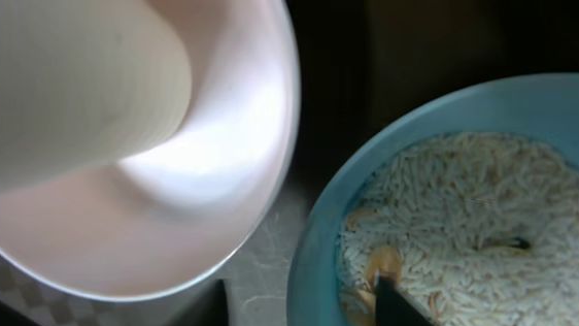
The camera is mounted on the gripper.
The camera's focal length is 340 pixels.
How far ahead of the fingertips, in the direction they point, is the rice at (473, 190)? 3.1 cm
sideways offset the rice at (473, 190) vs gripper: Right by 6.1 cm
